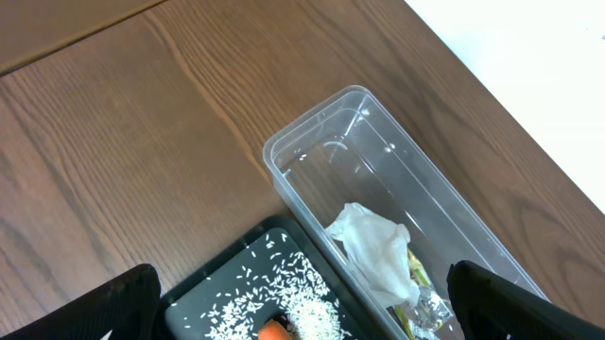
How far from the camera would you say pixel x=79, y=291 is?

From the lens, pixel x=79, y=291 is about 31.7 centimetres away.

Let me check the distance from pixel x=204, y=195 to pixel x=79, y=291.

distance from pixel x=204, y=195 to pixel x=79, y=291 is roughly 15.8 centimetres

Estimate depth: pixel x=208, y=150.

From the viewpoint of this photo, pixel x=208, y=150 is 37.8 centimetres away.

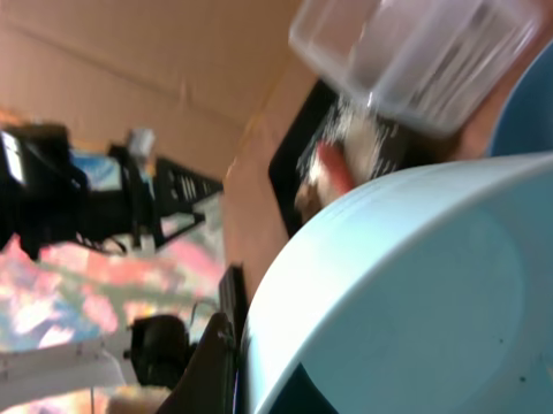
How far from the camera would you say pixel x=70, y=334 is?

From the lens, pixel x=70, y=334 is about 115.0 centimetres away.

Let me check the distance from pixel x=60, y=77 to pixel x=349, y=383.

distance from pixel x=60, y=77 to pixel x=349, y=383 is roughly 91.5 centimetres

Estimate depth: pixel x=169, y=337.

From the viewpoint of this photo, pixel x=169, y=337 is 49.5 centimetres away.

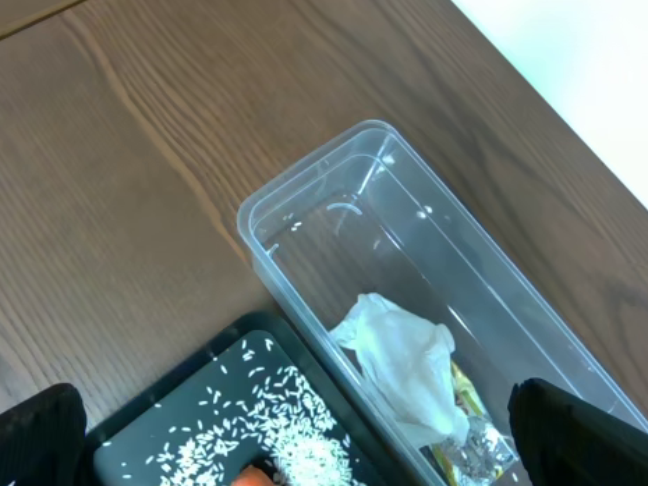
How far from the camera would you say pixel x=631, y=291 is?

From the lens, pixel x=631, y=291 is about 44.1 centimetres away.

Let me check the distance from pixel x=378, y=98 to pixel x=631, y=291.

distance from pixel x=378, y=98 to pixel x=631, y=291 is roughly 30.4 centimetres

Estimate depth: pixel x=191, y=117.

From the viewpoint of this photo, pixel x=191, y=117 is 40.7 centimetres away.

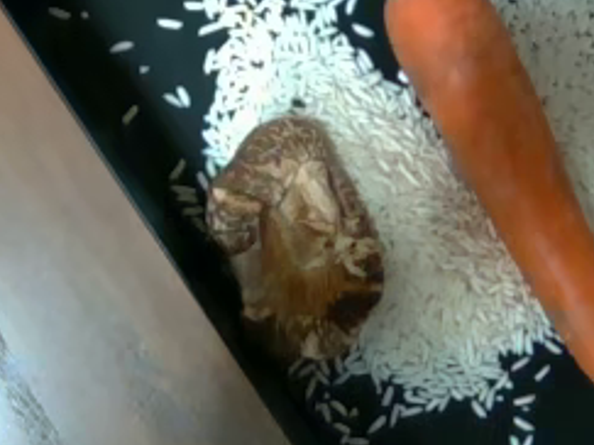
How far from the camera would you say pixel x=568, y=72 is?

From the lens, pixel x=568, y=72 is about 24.6 centimetres away.

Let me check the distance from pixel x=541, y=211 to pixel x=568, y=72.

distance from pixel x=541, y=211 to pixel x=568, y=72 is roughly 5.2 centimetres

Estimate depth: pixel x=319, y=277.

From the viewpoint of this photo, pixel x=319, y=277 is 21.1 centimetres away.

